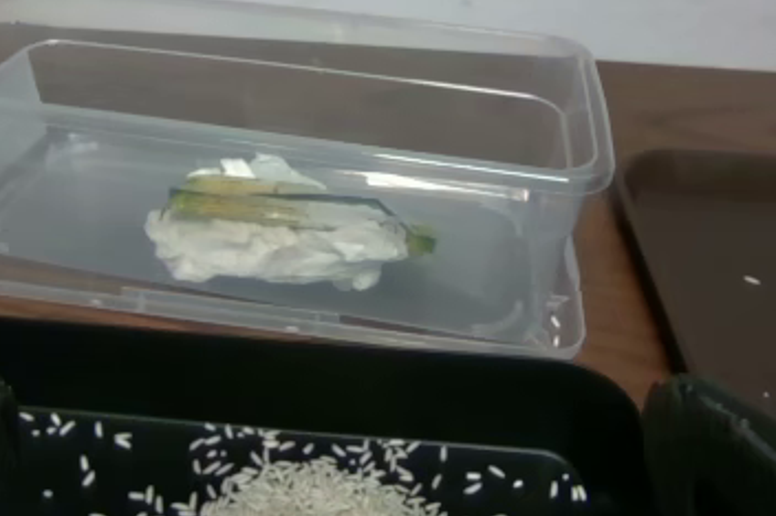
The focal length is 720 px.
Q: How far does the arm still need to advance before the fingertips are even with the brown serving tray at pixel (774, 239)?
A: 262 millimetres
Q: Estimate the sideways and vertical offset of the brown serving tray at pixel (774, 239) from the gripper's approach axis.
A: 244 millimetres right, then 139 millimetres down
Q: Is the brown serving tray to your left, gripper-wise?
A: nope
